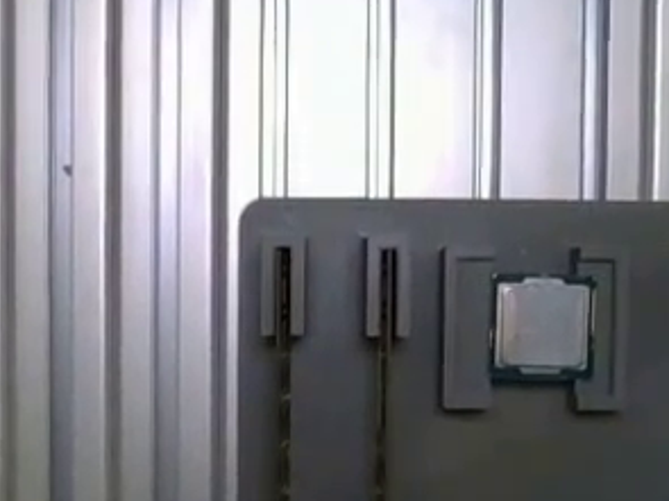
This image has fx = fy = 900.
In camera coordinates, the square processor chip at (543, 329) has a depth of 31.5 centimetres.
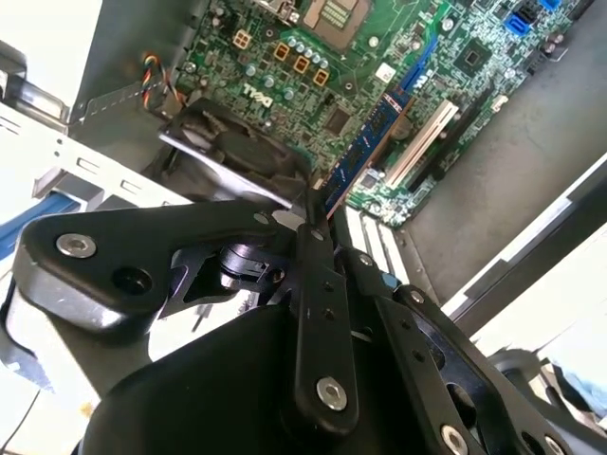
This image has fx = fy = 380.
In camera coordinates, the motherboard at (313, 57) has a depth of 29.7 centimetres.
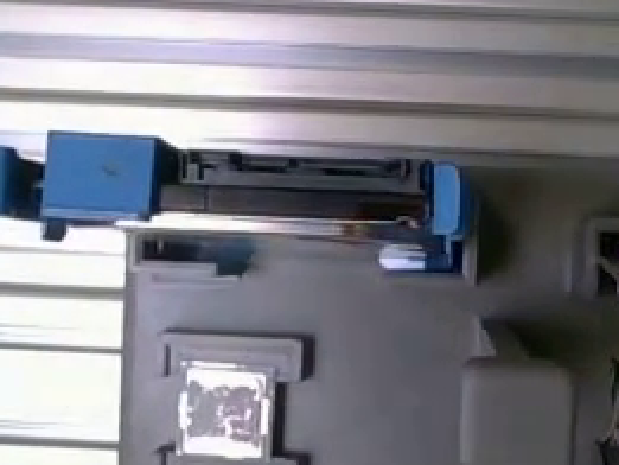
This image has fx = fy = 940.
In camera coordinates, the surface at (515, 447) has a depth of 22.9 centimetres.
